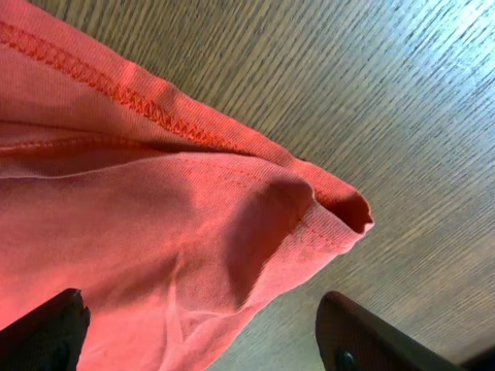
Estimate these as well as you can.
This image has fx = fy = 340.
if the hand moves 3 inches straight ahead, does it still fall short of the red fabric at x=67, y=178
Yes or no? Answer: no
You're trying to reach the red fabric. Move left or right? Answer: left
Using the camera on my hand, how far up or down is the red fabric from where I point, in inches? Answer: up 0.8 inches
